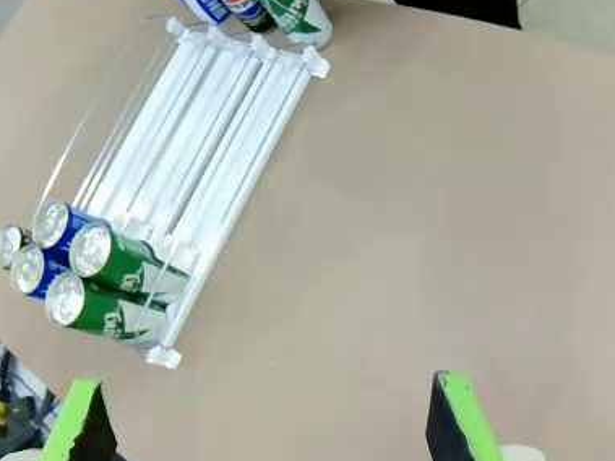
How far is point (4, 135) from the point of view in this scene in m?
0.876

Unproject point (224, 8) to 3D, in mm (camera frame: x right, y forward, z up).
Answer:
(-107, 728, 288)

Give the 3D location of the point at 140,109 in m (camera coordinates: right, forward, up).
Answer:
(-0.222, 0.753, 0.160)

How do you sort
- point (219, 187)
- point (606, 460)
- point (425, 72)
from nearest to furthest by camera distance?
point (606, 460) → point (425, 72) → point (219, 187)

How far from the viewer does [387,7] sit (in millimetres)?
644

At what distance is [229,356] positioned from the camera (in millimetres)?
597

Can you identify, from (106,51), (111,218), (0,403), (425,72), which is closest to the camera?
(425,72)

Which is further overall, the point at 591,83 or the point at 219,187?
the point at 219,187

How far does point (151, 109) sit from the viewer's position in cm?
73.6

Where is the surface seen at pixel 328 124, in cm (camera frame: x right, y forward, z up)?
(2.3, 62.9, 11.4)

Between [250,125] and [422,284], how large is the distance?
27.2 cm

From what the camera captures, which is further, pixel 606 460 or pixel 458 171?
pixel 458 171

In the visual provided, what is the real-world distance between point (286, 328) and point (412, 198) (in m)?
0.178

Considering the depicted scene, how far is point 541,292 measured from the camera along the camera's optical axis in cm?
49.4

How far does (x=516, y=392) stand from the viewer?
47.8 centimetres

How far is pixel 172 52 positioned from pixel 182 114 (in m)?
0.112

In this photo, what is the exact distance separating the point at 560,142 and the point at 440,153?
0.392 ft

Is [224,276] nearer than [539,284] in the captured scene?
No

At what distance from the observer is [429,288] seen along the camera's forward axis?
1.761 feet

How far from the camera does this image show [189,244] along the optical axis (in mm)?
647

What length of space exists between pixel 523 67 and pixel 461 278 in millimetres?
225

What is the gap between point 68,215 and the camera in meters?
0.553

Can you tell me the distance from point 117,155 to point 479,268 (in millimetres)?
476
